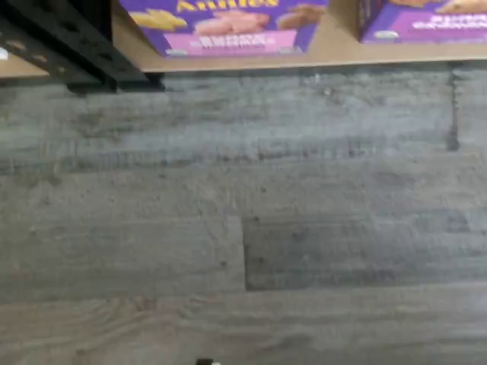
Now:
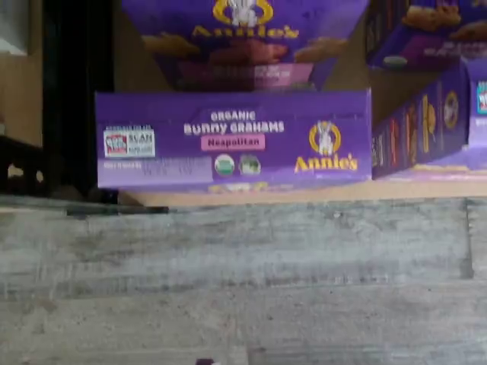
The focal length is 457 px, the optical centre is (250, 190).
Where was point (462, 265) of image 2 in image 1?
[447, 138]
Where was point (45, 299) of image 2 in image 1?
[49, 173]
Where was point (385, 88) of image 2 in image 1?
out of view
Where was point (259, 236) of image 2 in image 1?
[252, 114]
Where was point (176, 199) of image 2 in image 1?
[172, 63]
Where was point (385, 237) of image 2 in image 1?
[374, 113]
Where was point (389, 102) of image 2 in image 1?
out of view
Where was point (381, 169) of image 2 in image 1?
[369, 22]
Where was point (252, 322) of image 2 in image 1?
[246, 194]
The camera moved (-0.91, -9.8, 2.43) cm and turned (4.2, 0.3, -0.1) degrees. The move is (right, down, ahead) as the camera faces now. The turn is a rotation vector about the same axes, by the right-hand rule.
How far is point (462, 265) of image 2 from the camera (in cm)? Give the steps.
Same point in image 1: (447, 138)
Lens distortion: small
Without the rotation = (447, 138) rotated by (-4.2, -0.3, 0.1) degrees = (443, 172)
Disparity in y = 172 − 265 = -93 px
Pixels from centre = 172 − 190 = -18 px
Depth = (focal length × move down − pixels from centre × move ahead) / disparity = (457 × (-9.8) − (-18) × 2.43) / (-93) = (-4478.6 − (-43.74)) / (-93) = -4434.86 / (-93) = 47.7 cm
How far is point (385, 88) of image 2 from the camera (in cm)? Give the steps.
Same point in image 1: out of view, so can't triangulate
Depth ≈ 42.9 cm
